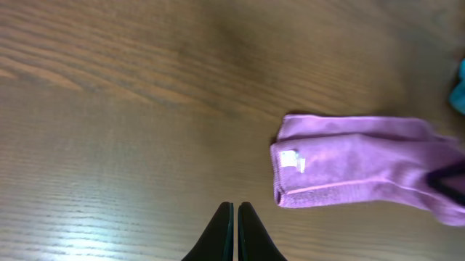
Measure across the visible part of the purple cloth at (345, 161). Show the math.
True size ≈ 20.1 cm
Opposite edges: (271, 154), (430, 171)
Apparent size = sqrt((430 - 271)^2 + (171 - 154)^2) = 160 px
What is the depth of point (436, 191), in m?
0.274
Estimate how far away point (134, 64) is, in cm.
27.0
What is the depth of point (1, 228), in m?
0.223
